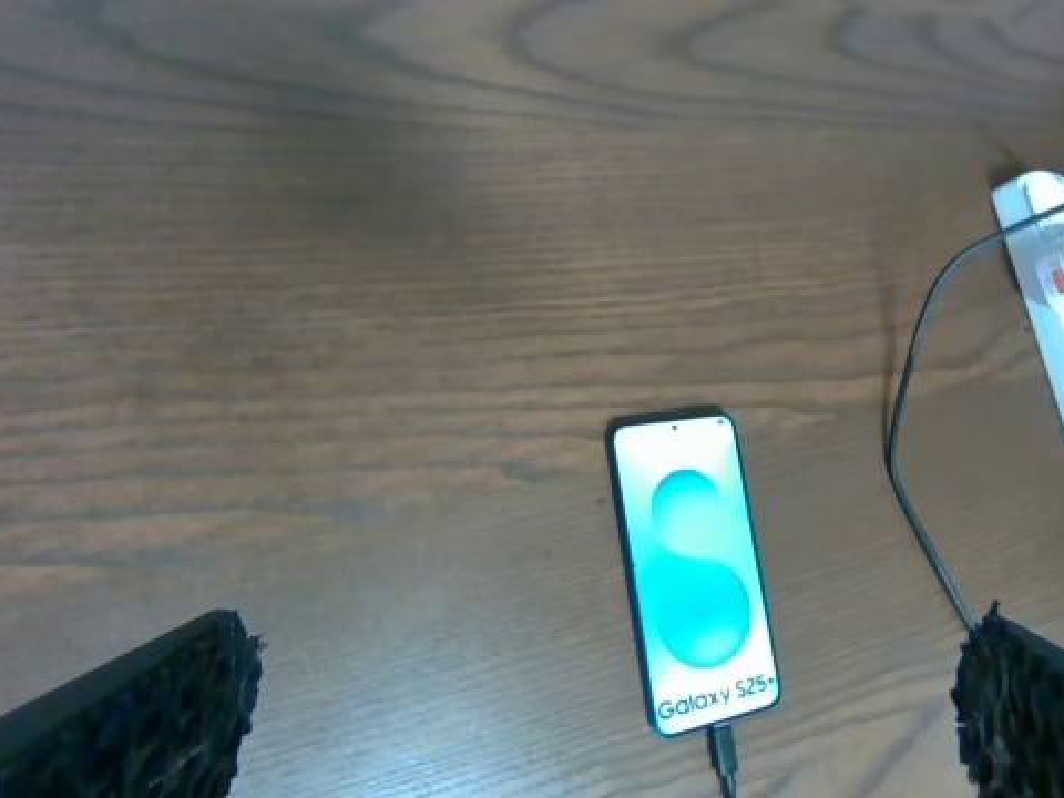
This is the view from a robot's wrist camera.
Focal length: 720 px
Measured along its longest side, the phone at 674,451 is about 16 cm.
